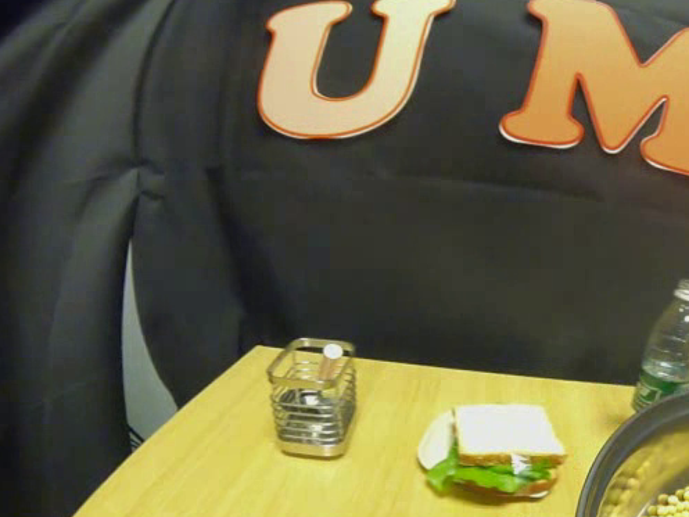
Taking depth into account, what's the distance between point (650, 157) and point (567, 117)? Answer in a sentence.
The real-world distance between point (650, 157) and point (567, 117) is approximately 5.5 in.

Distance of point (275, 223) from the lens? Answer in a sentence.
From where the picture was taken, point (275, 223) is about 30.8 in away.

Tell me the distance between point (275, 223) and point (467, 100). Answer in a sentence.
The direct distance between point (275, 223) and point (467, 100) works out to 15.2 in.

